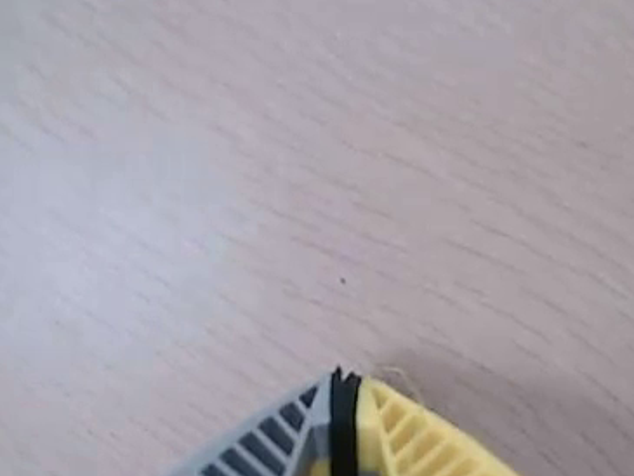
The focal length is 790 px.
Q: the depth at the surface at column 18, row 350, in centimeters? Round it. Leave out the unit.
A: 14
Q: Check whether the distance from the camera to the surface at column 230, row 376 is below 8 cm. (Y/N)
A: N.
Q: What distance is there between the surface at column 25, row 42 and the surface at column 230, row 376, in centimeters? Round it. Leave out the unit.
A: 6
